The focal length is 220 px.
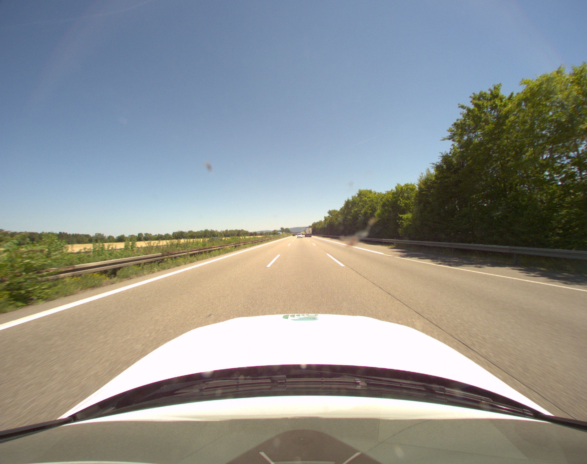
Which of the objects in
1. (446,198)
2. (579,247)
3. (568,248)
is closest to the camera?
(579,247)

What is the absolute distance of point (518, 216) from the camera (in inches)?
448

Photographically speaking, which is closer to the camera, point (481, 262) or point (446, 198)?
point (481, 262)

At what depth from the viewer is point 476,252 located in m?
13.3

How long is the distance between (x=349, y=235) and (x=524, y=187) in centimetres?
3937

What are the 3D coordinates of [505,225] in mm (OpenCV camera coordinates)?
(11520, -252, 12176)

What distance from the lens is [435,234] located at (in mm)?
17308

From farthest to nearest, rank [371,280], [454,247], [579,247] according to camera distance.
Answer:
[454,247] → [579,247] → [371,280]

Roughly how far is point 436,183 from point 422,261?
962 cm

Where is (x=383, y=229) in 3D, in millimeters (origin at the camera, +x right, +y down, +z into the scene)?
(11550, -157, 29479)

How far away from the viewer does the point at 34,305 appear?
16.0ft

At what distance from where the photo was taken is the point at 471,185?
13063mm

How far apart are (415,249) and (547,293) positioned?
1446cm

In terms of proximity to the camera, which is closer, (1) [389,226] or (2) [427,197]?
(2) [427,197]

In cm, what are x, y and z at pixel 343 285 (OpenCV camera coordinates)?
(133, 155, 630)

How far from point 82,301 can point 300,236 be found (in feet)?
231

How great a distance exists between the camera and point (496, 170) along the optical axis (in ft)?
39.8

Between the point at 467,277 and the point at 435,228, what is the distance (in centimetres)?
1214

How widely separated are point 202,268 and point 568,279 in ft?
42.4

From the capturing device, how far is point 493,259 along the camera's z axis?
1167 cm

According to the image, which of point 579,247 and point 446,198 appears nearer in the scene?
point 579,247

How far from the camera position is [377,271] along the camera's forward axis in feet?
27.8

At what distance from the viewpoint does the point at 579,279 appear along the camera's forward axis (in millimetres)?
6503
